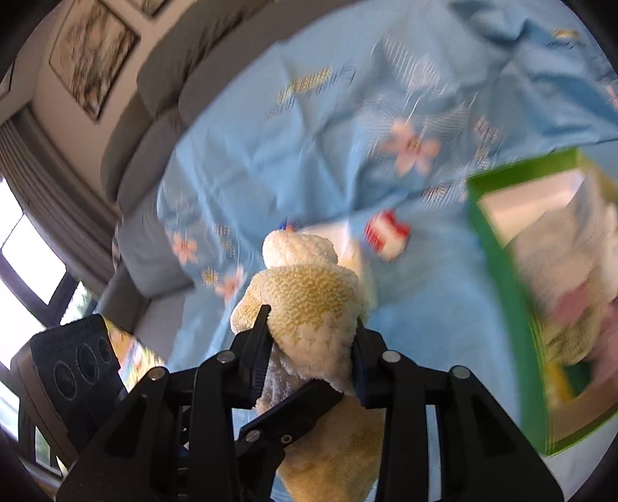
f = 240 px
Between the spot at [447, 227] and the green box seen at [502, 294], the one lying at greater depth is the spot at [447, 227].
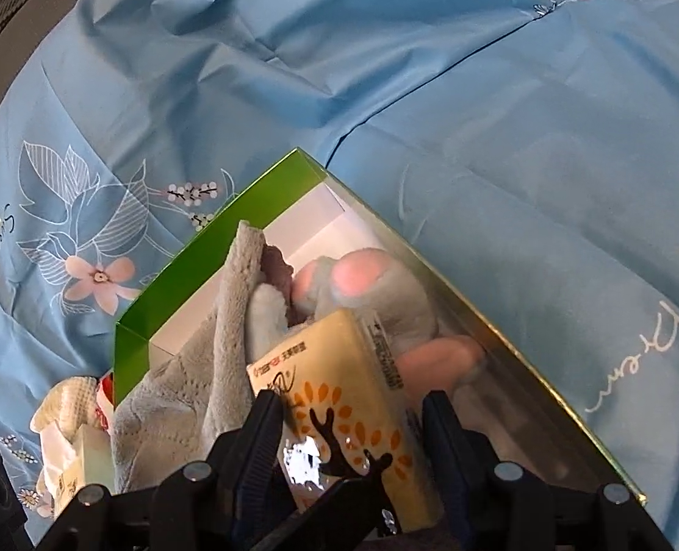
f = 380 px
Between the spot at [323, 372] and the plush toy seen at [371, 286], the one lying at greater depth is the plush toy seen at [371, 286].
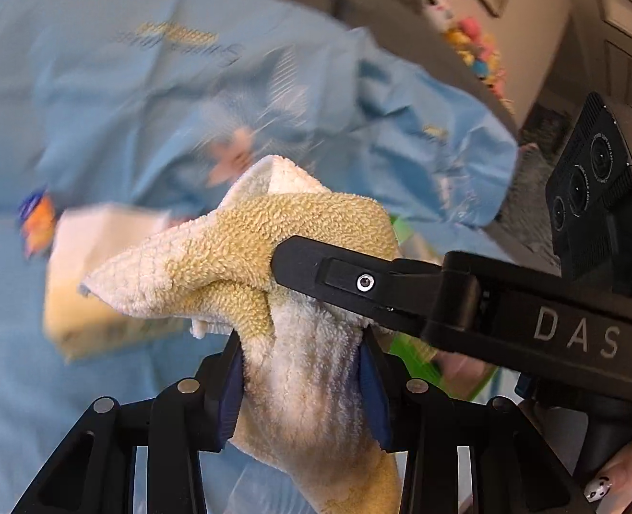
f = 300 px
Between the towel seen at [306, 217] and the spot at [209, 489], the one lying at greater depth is the spot at [209, 489].
